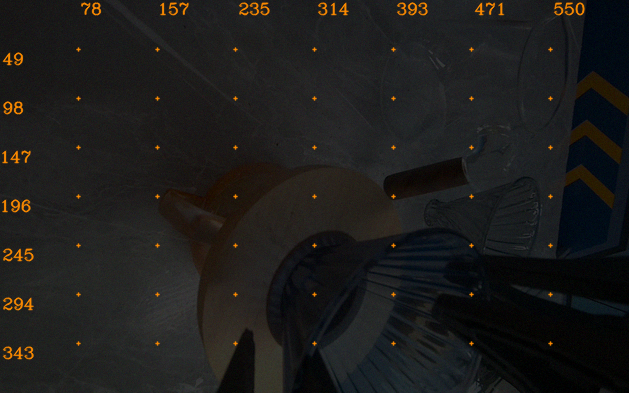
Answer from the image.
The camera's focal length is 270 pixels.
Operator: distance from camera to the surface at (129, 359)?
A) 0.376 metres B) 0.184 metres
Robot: B) 0.184 metres
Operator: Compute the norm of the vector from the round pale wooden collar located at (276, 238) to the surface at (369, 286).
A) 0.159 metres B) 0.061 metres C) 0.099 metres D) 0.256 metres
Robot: B) 0.061 metres
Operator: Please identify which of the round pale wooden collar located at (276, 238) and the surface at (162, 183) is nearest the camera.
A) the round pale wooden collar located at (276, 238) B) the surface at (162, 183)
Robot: A) the round pale wooden collar located at (276, 238)
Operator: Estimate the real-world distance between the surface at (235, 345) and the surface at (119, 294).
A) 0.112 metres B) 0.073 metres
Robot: A) 0.112 metres
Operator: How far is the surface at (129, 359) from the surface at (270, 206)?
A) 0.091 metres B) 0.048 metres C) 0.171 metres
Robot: C) 0.171 metres
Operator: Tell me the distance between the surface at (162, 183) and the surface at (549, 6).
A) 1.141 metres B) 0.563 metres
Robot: B) 0.563 metres
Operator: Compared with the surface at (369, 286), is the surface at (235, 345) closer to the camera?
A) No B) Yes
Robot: B) Yes
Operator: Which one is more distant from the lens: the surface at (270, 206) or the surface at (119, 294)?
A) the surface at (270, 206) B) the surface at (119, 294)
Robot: B) the surface at (119, 294)
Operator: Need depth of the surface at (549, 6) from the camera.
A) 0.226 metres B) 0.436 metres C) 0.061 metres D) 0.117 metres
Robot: B) 0.436 metres
